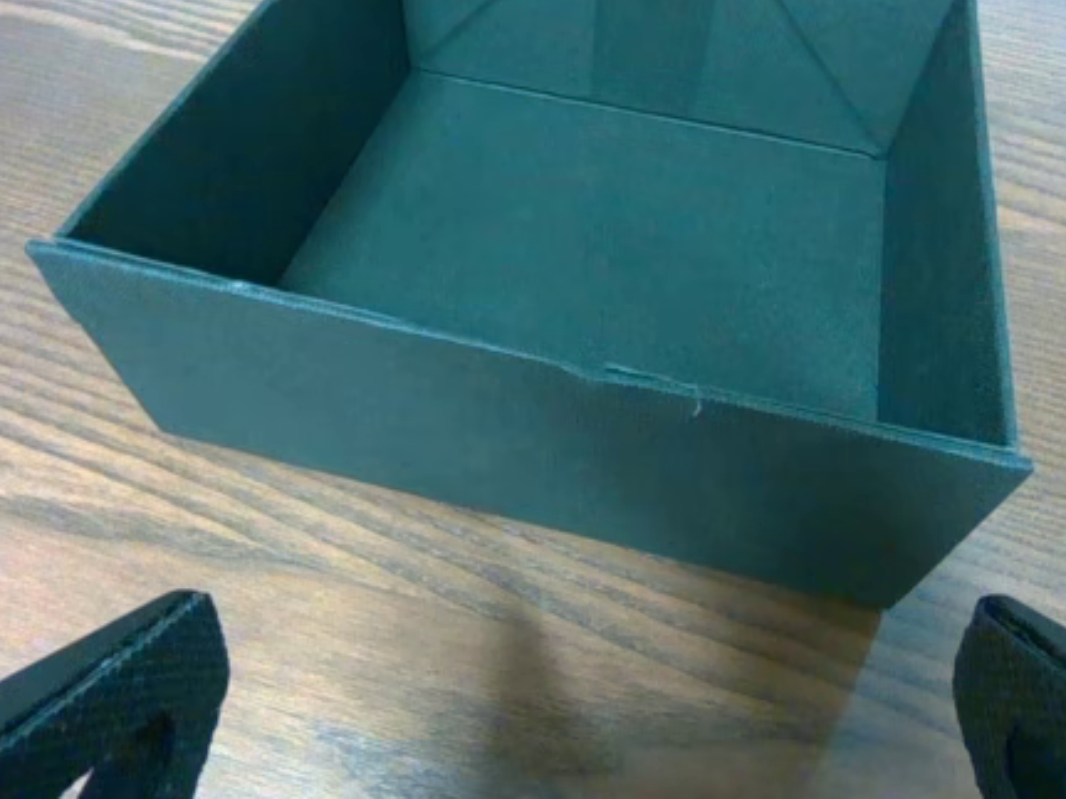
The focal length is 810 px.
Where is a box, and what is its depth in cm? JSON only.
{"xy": [533, 251], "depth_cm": 27.2}
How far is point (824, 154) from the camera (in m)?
0.306
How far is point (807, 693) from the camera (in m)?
0.194
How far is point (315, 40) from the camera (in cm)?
24.7
